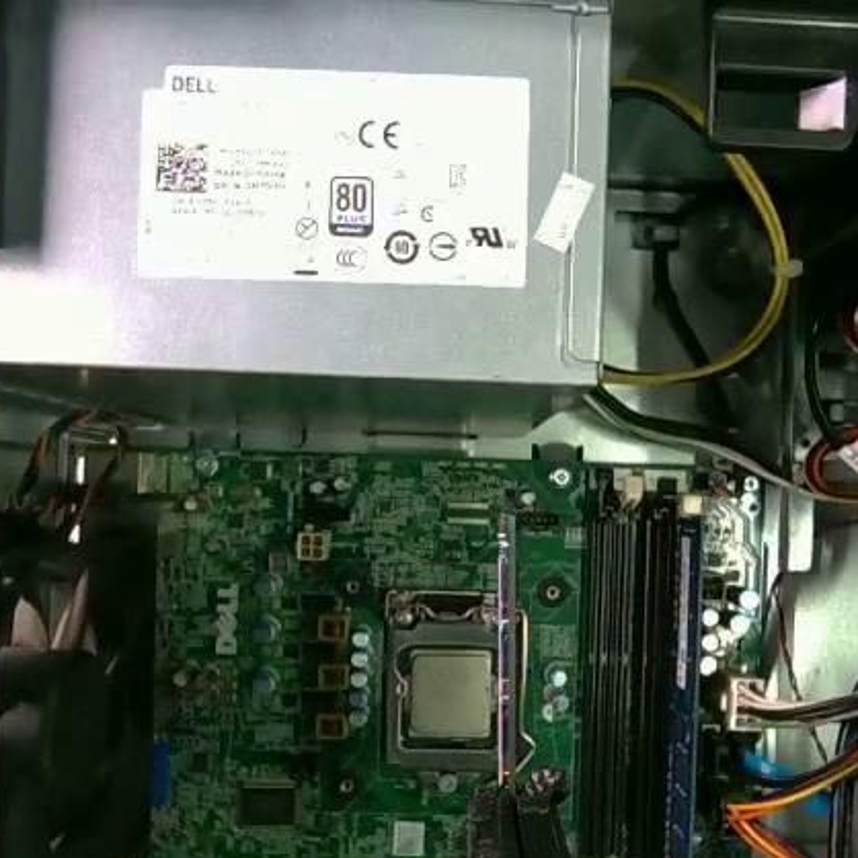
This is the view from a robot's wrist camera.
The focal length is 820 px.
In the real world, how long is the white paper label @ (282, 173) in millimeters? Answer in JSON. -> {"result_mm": 77}
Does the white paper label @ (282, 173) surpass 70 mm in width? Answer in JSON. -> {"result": false}
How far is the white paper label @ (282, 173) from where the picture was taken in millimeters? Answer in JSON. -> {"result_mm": 162}
